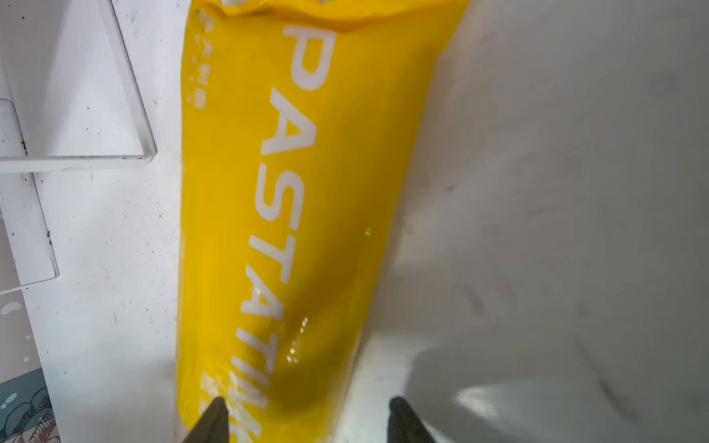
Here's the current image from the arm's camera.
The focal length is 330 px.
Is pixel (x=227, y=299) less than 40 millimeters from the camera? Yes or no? no
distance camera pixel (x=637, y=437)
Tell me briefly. Looking through the camera, pixel (x=637, y=437) is about 75 millimeters away.
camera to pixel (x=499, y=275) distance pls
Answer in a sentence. The distance between the camera and pixel (x=499, y=275) comes out to 84 millimeters.
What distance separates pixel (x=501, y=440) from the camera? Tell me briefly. The scene depth at pixel (x=501, y=440) is 90 millimeters.
